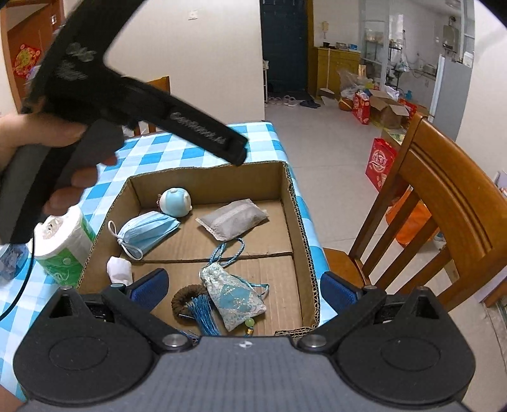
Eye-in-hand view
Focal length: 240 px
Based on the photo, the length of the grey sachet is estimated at 8 cm.
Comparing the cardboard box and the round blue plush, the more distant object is the round blue plush.
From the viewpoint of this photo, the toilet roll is 22 cm away.
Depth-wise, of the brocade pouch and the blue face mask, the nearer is the brocade pouch.
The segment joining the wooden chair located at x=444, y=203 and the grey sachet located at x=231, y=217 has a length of 40 cm.
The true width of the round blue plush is 5 cm.
